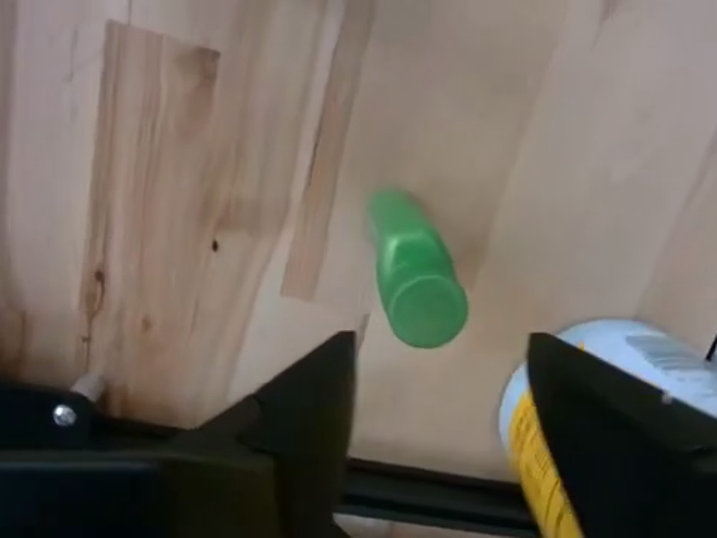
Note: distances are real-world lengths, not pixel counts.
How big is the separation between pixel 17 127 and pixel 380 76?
0.150 m

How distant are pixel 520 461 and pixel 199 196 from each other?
194 millimetres

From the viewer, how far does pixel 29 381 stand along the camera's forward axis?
244 millimetres

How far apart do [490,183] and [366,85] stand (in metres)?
0.071

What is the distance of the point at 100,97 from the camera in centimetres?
20.4

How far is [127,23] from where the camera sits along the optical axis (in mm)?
196

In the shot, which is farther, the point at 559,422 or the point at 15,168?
the point at 15,168

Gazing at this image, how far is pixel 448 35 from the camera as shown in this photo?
201mm

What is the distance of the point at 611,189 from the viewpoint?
22.4 centimetres

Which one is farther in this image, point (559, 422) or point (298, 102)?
point (298, 102)

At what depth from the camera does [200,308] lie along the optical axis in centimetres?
23.6

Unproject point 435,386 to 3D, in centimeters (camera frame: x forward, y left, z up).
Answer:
(25.5, -4.1, -6.2)

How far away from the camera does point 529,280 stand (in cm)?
23.8

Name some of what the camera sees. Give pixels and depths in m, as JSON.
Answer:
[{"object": "small green bottle", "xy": [413, 287], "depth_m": 0.130}]

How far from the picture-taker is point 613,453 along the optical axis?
6.6 centimetres

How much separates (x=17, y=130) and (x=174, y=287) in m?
0.088

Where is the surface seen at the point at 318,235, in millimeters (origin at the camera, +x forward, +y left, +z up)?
(226, 18, 15)

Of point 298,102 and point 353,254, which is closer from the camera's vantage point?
point 298,102
